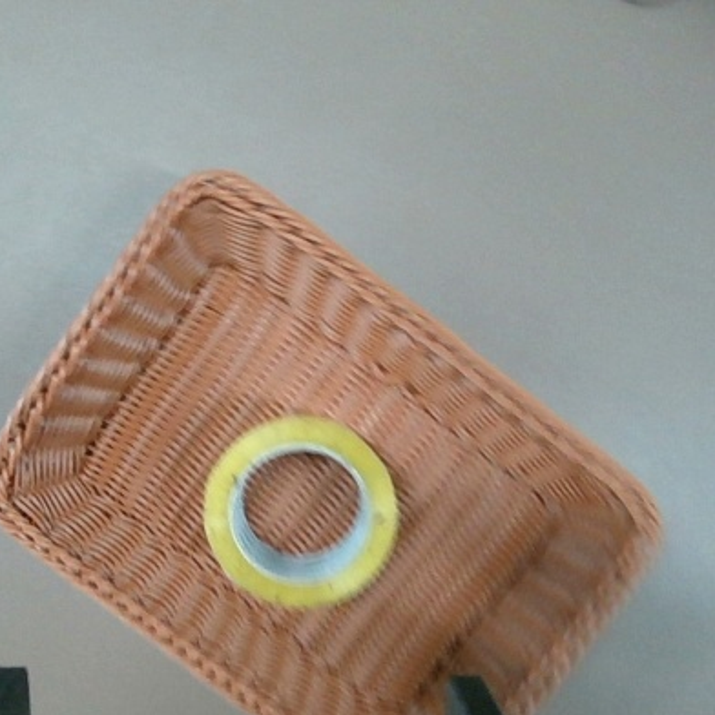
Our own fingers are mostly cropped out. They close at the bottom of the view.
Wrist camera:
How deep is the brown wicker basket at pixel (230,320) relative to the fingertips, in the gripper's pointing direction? 30.0 centimetres.
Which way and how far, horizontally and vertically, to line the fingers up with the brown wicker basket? 2.4 centimetres left and 11.7 centimetres up.
